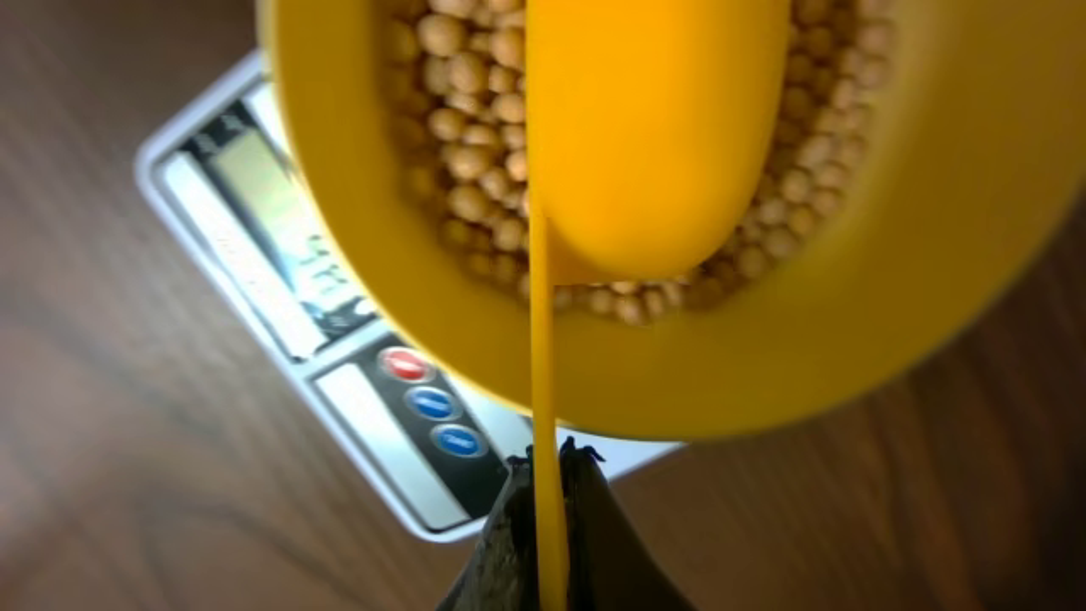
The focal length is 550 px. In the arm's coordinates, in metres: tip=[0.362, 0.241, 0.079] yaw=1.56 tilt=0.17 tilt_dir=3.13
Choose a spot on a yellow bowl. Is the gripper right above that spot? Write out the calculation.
Yellow bowl: at (740, 367)
Going straight down, the gripper lands at: (539, 343)
Error right in the picture ≈ 0.050 m
Error up in the picture ≈ 0.009 m (as if seen from straight overhead; perspective puts the point's pixel below the landing spot)
Picture right, in the arm's axes = (cos(yaw), sin(yaw)) = (cos(1.56), sin(1.56)) = (0.011, 1.000)
Picture up, in the arm's axes = (-sin(yaw), cos(yaw)) = (-1.000, 0.011)
Move = error right * picture right + error up * picture up = 0.050 * (0.011, 1.000) + 0.009 * (-1.000, 0.011) = (-0.008, 0.050) m
New position = tip + move = (0.362, 0.241) + (-0.008, 0.050) = (0.354, 0.291) m
Distance to move = sqrt((-0.008)^2 + 0.050^2) = 0.051 m
Lined up (within 0.02 m)? 0.051 >= 0.02, so no
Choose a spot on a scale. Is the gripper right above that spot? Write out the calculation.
Scale: at (428, 438)
Going straight down, the gripper lands at: (539, 343)
Error right in the picture ≈ -0.034 m
Error up in the picture ≈ -0.026 m
Picture right, in the arm's axes = (cos(yaw), sin(yaw)) = (cos(1.56), sin(1.56)) = (0.011, 1.000)
Picture up, in the arm's axes = (-sin(yaw), cos(yaw)) = (-1.000, 0.011)
Move = error right * picture right + error up * picture up = -0.034 * (0.011, 1.000) + (-0.026) * (-1.000, 0.011) = (0.026, -0.034) m
New position = tip + move = (0.362, 0.241) + (0.026, -0.034) = (0.388, 0.207) m
Distance to move = sqrt(0.026^2 + (-0.034)^2) = 0.043 m
Lined up (within 0.02 m)? 0.043 >= 0.02, so no
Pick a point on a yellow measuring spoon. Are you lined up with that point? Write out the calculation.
Yellow measuring spoon: at (654, 73)
Going straight down, the gripper lands at: (539, 343)
Error right in the picture ≈ 0.019 m
Error up in the picture ≈ 0.072 m
Picture right, in the arm's axes = (cos(yaw), sin(yaw)) = (cos(1.56), sin(1.56)) = (0.011, 1.000)
Picture up, in the arm's axes = (-sin(yaw), cos(yaw)) = (-1.000, 0.011)
Move = error right * picture right + error up * picture up = 0.019 * (0.011, 1.000) + 0.072 * (-1.000, 0.011) = (-0.072, 0.020) m
New position = tip + move = (0.362, 0.241) + (-0.072, 0.020) = (0.290, 0.261) m
Distance to move = sqrt((-0.072)^2 + 0.020^2) = 0.075 m
Lined up (within 0.02 m)? 0.075 >= 0.02, so no
